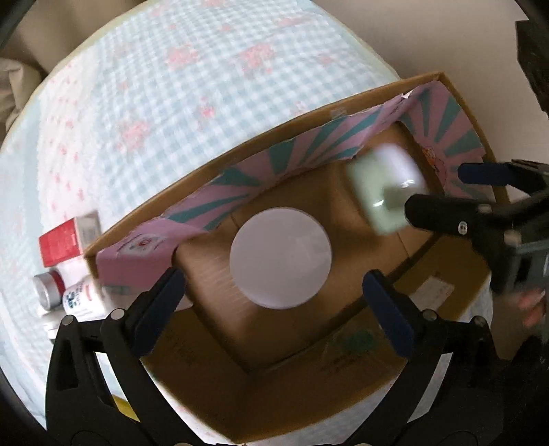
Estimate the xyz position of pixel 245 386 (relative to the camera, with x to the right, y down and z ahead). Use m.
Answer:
(-0.027, 0.161, 0.150)

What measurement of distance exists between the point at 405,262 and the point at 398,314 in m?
0.15

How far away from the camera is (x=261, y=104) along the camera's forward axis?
0.666 ft

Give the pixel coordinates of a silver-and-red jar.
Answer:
(50, 285)

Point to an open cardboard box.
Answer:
(213,405)

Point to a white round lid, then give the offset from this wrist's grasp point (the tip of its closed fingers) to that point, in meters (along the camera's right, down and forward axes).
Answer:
[280,256], offset (0.004, -0.007, 0.007)

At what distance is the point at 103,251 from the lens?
0.313ft

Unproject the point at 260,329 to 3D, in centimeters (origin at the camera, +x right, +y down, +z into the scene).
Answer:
(-1.4, 10.6, 17.6)

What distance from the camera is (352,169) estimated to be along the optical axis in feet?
0.64

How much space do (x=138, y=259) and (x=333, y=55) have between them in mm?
313

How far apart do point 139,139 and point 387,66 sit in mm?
342

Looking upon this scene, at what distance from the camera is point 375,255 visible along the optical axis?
0.19 metres

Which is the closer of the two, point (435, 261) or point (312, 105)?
point (435, 261)

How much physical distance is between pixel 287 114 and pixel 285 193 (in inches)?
3.42

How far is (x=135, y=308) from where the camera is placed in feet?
0.21

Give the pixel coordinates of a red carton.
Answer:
(62, 244)

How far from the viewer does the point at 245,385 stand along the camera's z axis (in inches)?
5.88

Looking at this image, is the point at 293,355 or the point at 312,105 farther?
the point at 312,105

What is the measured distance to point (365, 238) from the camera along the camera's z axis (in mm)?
192

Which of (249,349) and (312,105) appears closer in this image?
(249,349)

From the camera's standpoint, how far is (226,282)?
0.18 meters
